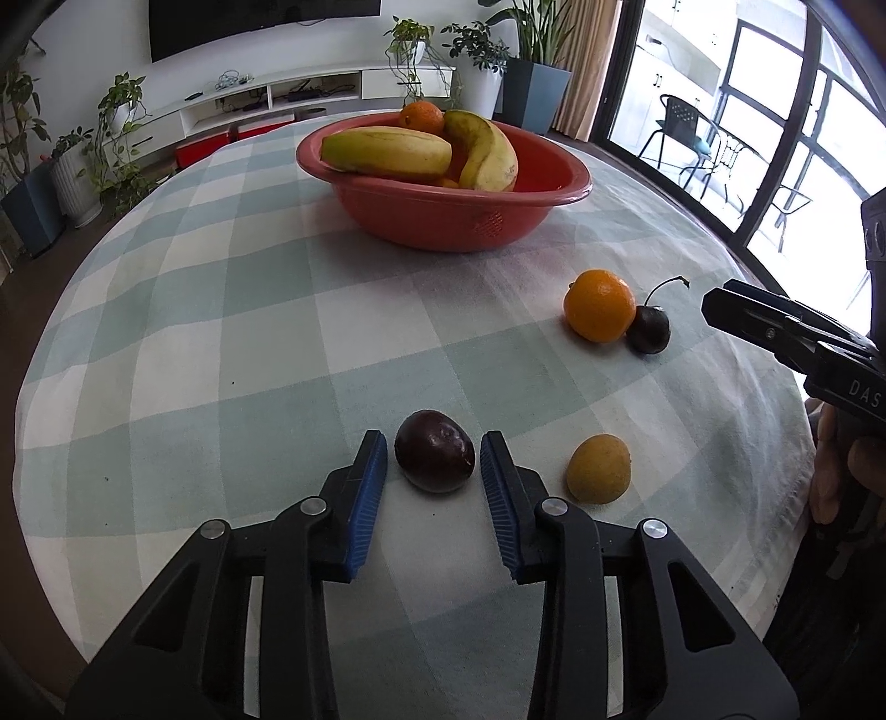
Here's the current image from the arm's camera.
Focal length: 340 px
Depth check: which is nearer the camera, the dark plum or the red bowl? the dark plum
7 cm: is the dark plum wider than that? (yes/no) no
